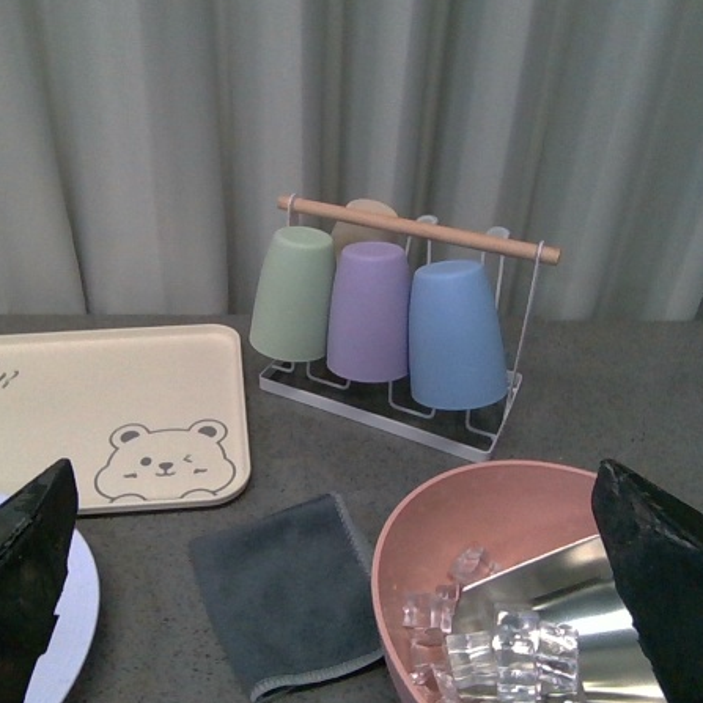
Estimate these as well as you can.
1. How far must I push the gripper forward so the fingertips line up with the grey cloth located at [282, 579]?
Along the gripper's pointing direction, the grey cloth located at [282, 579] lies ahead of the fingertips by 210 mm.
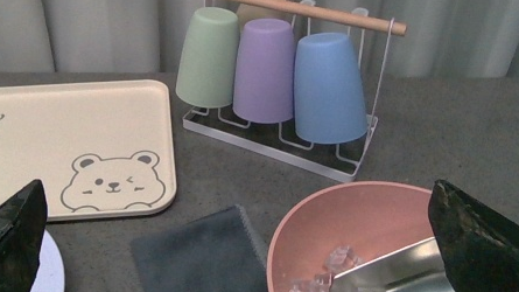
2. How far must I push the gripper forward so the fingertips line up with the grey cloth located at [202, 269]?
Along the gripper's pointing direction, the grey cloth located at [202, 269] lies ahead of the fingertips by 211 mm.
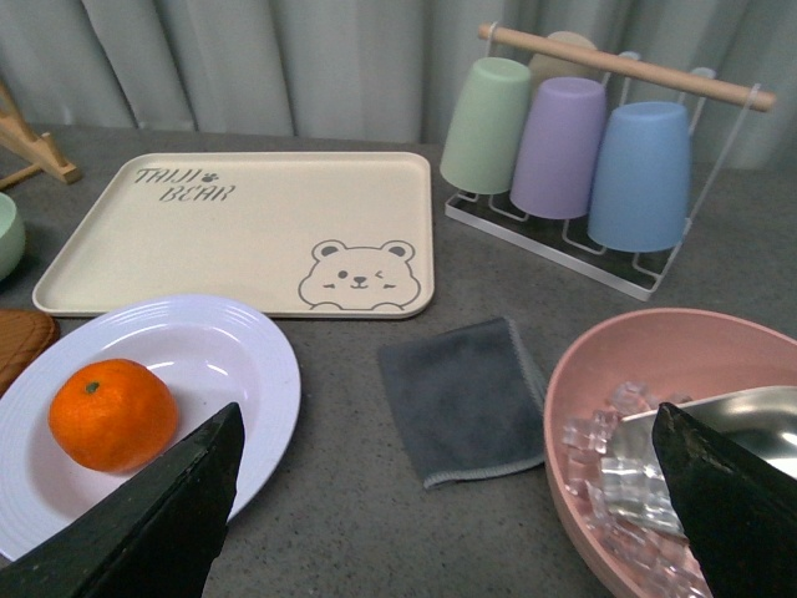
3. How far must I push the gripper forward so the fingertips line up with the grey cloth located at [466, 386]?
Along the gripper's pointing direction, the grey cloth located at [466, 386] lies ahead of the fingertips by 233 mm.
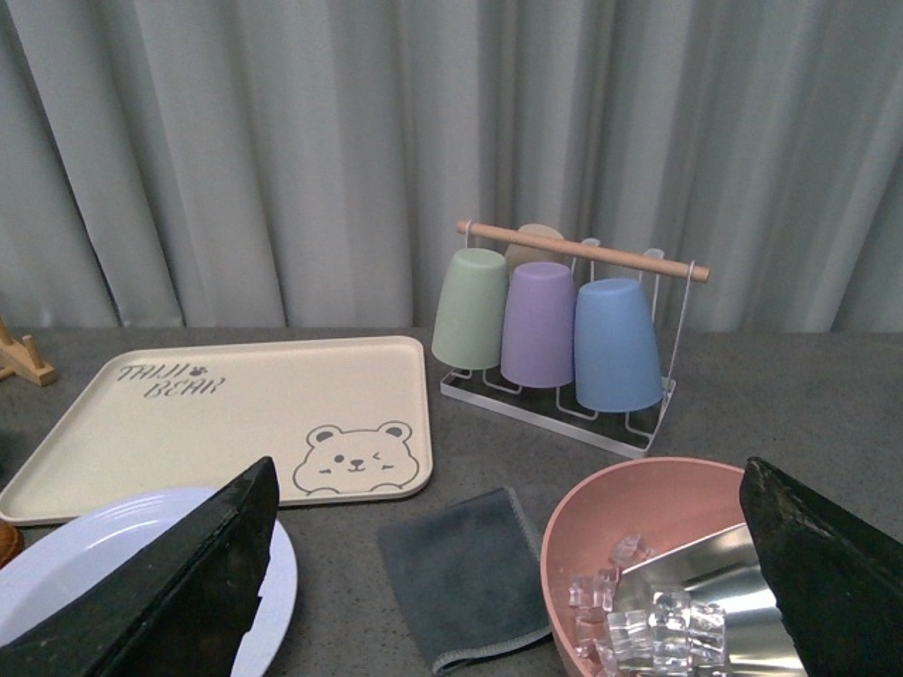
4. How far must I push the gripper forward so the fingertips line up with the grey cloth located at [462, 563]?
Along the gripper's pointing direction, the grey cloth located at [462, 563] lies ahead of the fingertips by 212 mm.
